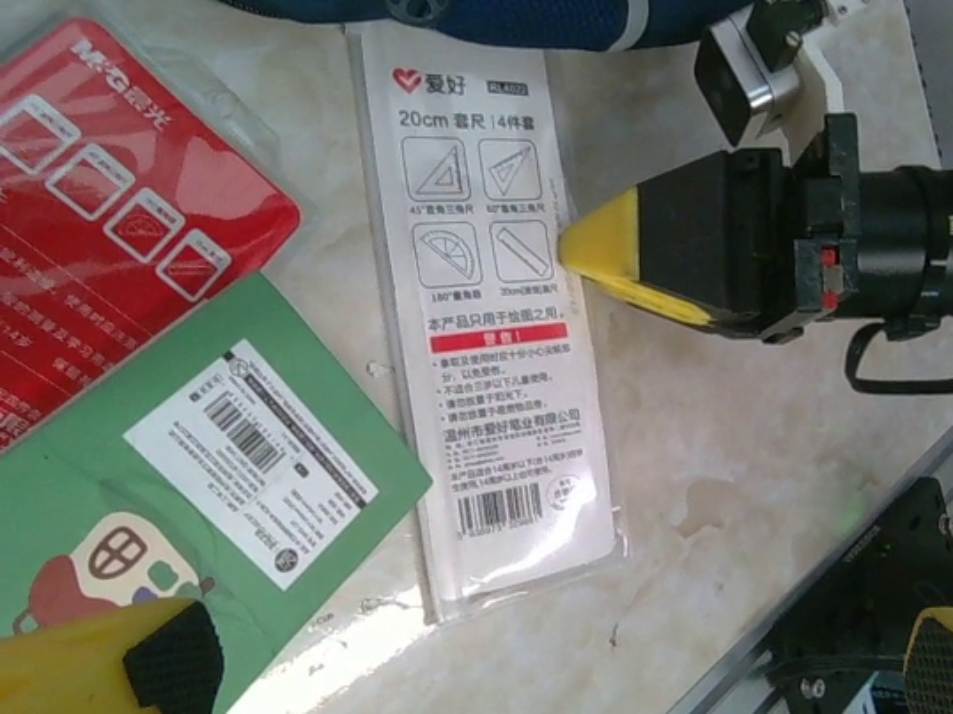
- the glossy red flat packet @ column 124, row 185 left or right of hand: Left
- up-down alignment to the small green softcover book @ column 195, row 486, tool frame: Down by 4 centimetres
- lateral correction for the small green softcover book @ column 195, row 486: Left by 10 centimetres
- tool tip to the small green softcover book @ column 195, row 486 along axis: 9 centimetres
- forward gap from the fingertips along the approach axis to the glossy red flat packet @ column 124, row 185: 13 centimetres
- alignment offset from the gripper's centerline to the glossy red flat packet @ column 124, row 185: Left by 12 centimetres, then up by 4 centimetres
